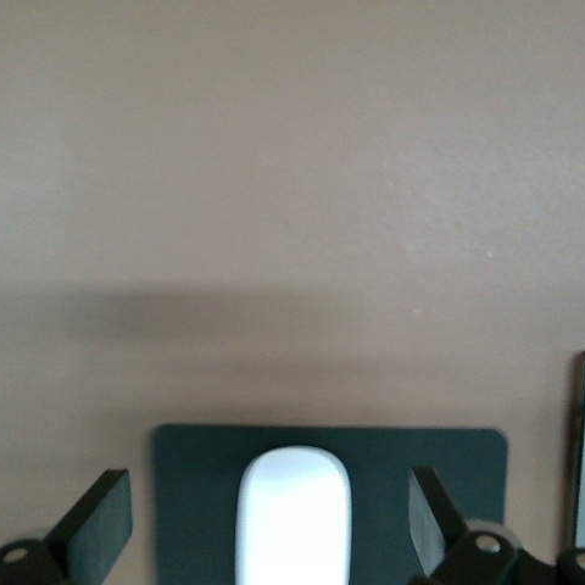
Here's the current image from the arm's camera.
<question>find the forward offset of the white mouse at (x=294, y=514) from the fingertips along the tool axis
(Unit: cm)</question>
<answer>10.2</answer>
